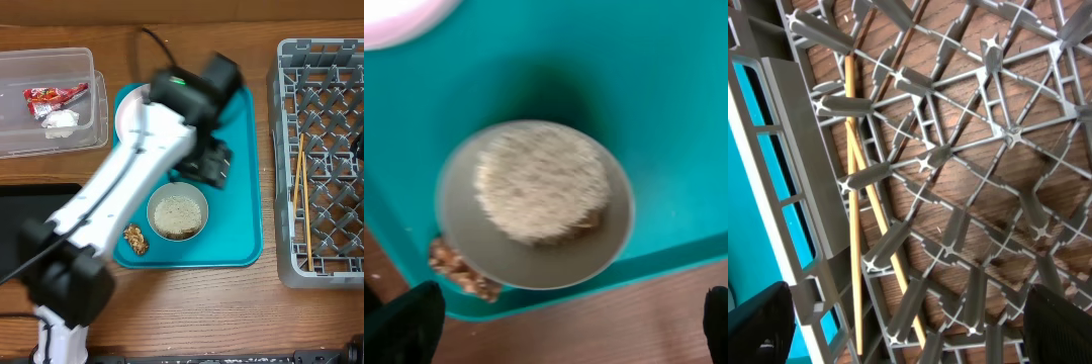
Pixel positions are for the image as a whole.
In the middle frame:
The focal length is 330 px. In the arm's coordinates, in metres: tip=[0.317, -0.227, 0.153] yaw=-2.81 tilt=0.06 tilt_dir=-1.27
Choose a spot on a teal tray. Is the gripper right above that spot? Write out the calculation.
Teal tray: pixel (686, 121)
Where the gripper would land: (573, 153)
Error right in the image ≈ 0.077 m
Error up in the image ≈ 0.020 m
Image right, in the arm's axes = (cos(yaw), sin(yaw)) = (cos(-2.81), sin(-2.81)) = (-0.946, -0.326)
Image up, in the arm's axes = (-sin(yaw), cos(yaw)) = (0.326, -0.946)
Move = error right * image right + error up * image up = 0.077 * (-0.946, -0.326) + 0.020 * (0.326, -0.946) = (-0.066, -0.044) m
Goal = tip + move = (0.317, -0.227) + (-0.066, -0.044) = (0.251, -0.271) m
Distance to move = sqrt((-0.066)^2 + (-0.044)^2) = 0.079 m
Lined up (within 0.02 m)? 0.079 >= 0.02, so no
